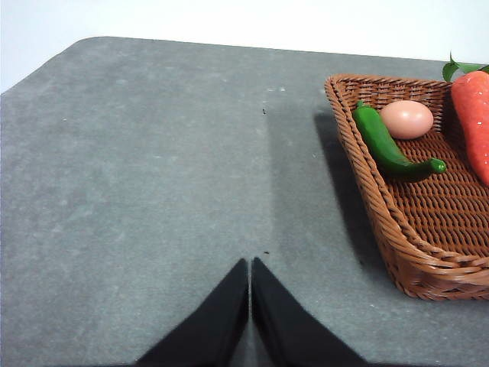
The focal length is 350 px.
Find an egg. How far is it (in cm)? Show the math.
Position in the image: (407, 119)
Opposite edges: (401, 100), (414, 138)
Span in the image = sqrt((414 - 401)^2 + (138 - 100)^2) = 40 px
Actual span ≈ 4.5 cm
Depth = focal length * actual span / span in the image = 350 * 4.5 / 40 = 39.4 cm
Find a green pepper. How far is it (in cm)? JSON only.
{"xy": [386, 146], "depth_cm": 34.5}
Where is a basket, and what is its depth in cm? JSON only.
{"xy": [405, 252], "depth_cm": 19.5}
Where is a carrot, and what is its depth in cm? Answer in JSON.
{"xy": [474, 115], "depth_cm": 36.2}
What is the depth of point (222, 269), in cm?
25.1
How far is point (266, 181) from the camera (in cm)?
33.8
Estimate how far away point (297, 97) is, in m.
0.503
